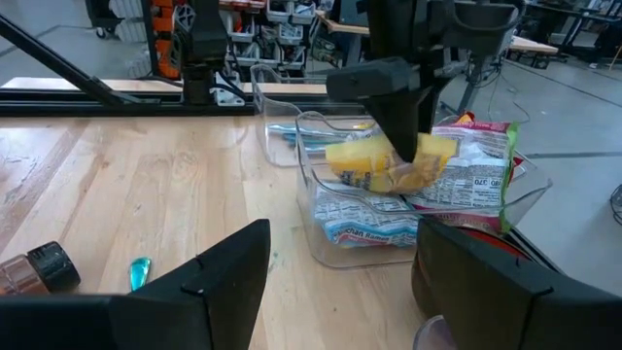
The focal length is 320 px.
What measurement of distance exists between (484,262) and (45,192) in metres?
0.466

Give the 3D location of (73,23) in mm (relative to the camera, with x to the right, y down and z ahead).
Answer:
(-2840, -1804, 3681)

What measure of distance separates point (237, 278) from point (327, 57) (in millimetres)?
3558

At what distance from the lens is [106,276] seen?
0.290m

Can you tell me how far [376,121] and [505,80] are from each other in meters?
4.773

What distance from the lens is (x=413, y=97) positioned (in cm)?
24.5

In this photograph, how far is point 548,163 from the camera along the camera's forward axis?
7.919ft

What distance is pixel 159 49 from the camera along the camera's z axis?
2.255 m

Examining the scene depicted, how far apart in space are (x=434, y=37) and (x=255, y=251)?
0.768 feet

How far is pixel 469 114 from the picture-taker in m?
0.411

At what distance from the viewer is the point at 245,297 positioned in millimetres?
80

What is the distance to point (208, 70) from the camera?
21.89 inches

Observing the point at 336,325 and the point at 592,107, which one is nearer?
the point at 336,325

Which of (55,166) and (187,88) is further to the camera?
(187,88)

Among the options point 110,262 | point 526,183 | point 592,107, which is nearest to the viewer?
point 110,262

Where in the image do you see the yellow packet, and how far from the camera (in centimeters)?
(383, 162), 30.7 centimeters

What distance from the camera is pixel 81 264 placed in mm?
296

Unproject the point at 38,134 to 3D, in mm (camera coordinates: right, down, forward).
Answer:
(-415, -63, 469)
